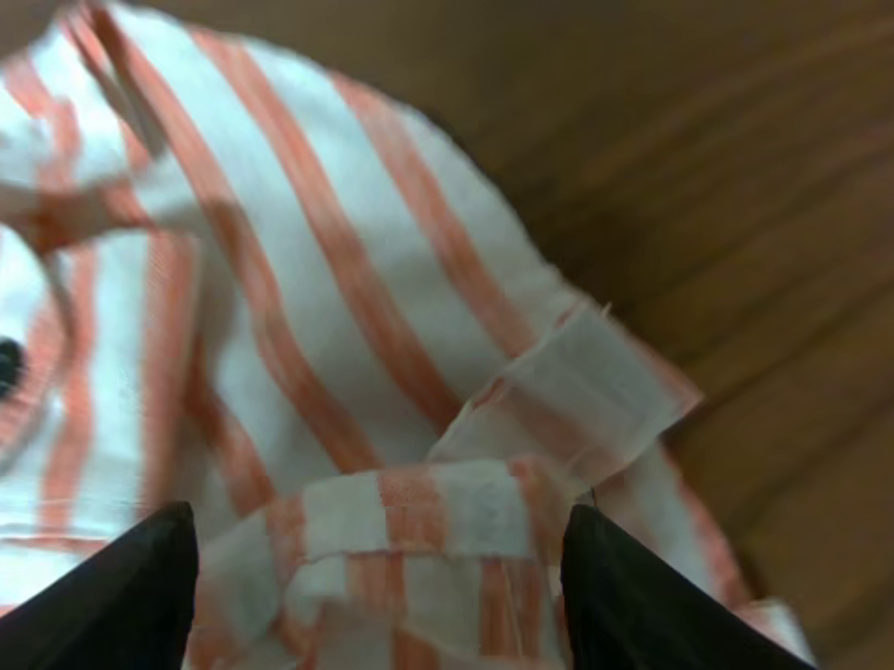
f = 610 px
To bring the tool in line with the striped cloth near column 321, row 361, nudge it left.
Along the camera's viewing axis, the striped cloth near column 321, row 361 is 135 millimetres out.
